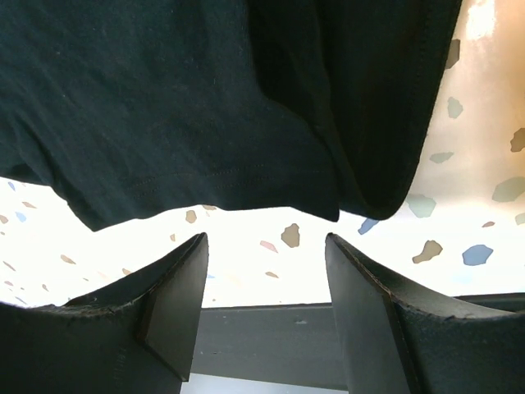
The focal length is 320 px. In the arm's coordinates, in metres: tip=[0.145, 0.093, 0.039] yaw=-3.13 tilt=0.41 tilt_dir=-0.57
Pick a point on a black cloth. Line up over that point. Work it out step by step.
Black cloth: at (144, 107)
Where the gripper would land: (287, 199)
Offset right in the picture ≈ -0.064 m
Offset up in the picture ≈ 0.050 m
Picture right, in the arm's axes = (cos(yaw), sin(yaw)) = (cos(-3.13), sin(-3.13)) = (-1.000, -0.012)
Picture up, in the arm's axes = (-sin(yaw), cos(yaw)) = (0.012, -1.000)
Move = offset right × picture right + offset up × picture up = -0.064 × (-1.000, -0.012) + 0.050 × (0.012, -1.000) = (0.065, -0.049) m
Target = tip + move = (0.145, 0.093) + (0.065, -0.049) = (0.210, 0.044) m
Distance to move = √(0.065² + (-0.049)²) = 0.081 m
Lined up already (within 0.02 m)? 0.081 ≥ 0.02, so no
